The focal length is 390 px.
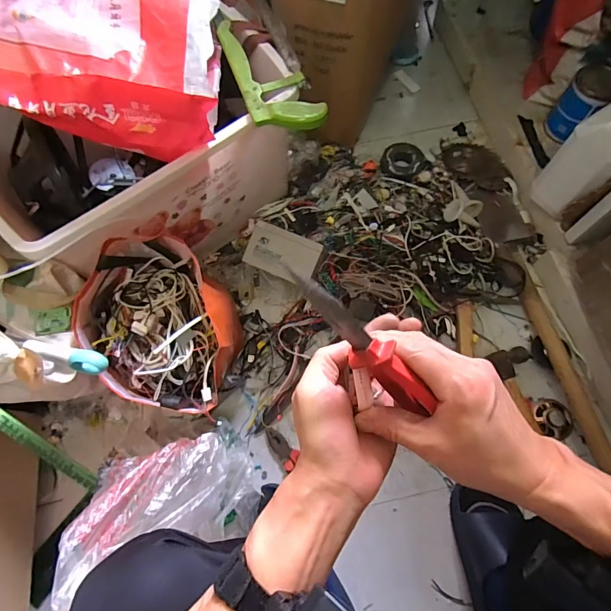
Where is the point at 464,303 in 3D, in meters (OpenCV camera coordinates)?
(0.323, -0.005, 0.793)

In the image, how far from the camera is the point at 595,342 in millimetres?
720

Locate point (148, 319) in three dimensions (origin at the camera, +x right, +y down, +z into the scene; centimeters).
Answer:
(-25.4, 2.3, 63.0)

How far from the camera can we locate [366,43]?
0.80 m

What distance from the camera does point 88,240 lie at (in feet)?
2.07

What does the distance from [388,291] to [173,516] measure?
1.754 ft

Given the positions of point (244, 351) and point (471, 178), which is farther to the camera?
point (471, 178)

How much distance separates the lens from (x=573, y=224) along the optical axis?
757mm

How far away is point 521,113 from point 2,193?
1099 mm

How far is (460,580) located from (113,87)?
904mm

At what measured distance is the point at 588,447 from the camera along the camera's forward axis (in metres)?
0.68

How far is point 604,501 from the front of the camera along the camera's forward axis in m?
0.25

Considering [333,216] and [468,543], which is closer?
[468,543]

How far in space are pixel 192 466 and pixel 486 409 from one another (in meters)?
0.41

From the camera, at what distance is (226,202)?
0.76 m

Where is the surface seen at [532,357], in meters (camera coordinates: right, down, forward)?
(0.441, 0.100, 0.757)

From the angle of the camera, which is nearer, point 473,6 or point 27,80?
point 27,80

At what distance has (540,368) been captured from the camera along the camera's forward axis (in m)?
0.75

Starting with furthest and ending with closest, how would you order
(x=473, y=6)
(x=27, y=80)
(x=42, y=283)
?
(x=473, y=6) → (x=42, y=283) → (x=27, y=80)

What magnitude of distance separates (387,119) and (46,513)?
1.15 meters

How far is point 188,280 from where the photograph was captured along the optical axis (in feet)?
2.32

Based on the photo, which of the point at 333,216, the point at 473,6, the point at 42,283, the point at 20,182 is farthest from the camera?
the point at 473,6

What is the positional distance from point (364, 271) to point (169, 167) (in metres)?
0.42
